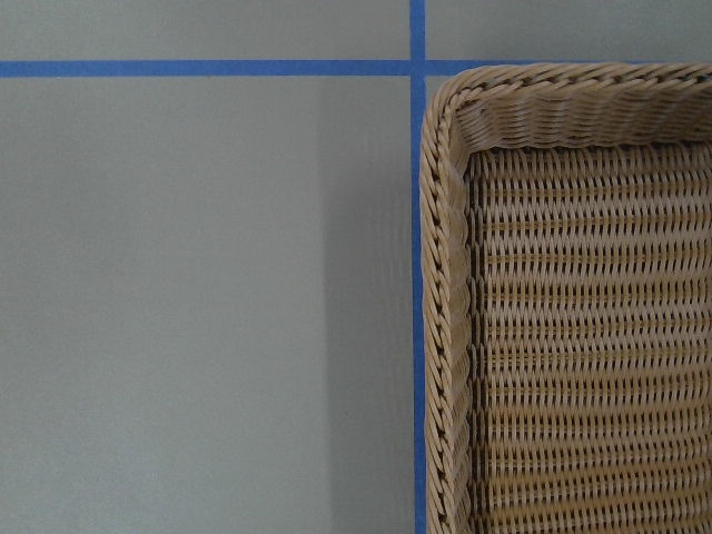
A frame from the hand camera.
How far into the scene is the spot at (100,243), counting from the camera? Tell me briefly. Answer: In camera coordinates, the spot at (100,243) has a depth of 0.333 meters.
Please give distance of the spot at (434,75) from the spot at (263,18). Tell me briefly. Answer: The distance from the spot at (434,75) to the spot at (263,18) is 0.115 meters.
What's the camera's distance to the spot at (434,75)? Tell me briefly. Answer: Relative to the camera, the spot at (434,75) sits at a depth of 0.335 meters.
